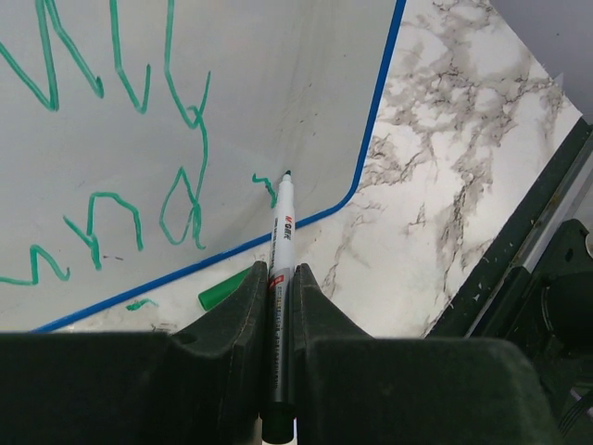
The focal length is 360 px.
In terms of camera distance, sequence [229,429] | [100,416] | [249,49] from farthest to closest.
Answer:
[249,49] > [229,429] > [100,416]

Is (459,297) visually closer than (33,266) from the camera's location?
No

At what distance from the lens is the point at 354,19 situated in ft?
0.527

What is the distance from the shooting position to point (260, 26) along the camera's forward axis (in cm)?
13.5

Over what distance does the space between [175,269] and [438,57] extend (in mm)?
318

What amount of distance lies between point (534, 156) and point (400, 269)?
0.715 ft

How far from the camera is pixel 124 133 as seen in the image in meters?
0.130

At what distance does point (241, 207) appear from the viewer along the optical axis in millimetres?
191

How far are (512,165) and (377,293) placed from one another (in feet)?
0.683

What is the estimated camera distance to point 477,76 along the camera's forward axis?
14.42 inches

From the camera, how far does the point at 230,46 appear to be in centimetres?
13.3

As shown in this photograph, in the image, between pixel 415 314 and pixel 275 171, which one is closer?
pixel 275 171

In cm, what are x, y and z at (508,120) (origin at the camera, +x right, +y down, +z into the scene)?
(21.2, -10.8, 36.4)

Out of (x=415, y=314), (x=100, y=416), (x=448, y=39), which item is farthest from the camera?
(x=448, y=39)

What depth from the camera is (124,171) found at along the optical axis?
13.9 centimetres

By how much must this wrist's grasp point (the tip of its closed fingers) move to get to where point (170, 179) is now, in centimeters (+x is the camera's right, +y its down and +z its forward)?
(-4.8, -3.9, 0.5)

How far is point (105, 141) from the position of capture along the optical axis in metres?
0.128

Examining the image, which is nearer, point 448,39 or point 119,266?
point 119,266

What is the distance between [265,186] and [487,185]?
0.231 meters

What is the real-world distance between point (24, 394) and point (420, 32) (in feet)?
1.331

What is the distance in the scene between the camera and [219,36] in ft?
0.420

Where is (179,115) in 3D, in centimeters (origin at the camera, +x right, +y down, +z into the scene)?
(-4.6, -4.2, 13.8)

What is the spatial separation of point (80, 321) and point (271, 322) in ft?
0.467

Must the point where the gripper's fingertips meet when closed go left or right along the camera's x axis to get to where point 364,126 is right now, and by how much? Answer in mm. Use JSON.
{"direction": "right", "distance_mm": 45}

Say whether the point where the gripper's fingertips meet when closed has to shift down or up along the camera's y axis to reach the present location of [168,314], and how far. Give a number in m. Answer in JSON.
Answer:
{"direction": "down", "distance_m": 0.029}

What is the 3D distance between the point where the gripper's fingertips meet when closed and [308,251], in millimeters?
92

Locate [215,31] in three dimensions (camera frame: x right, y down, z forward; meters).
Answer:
(-0.029, -0.068, 0.126)
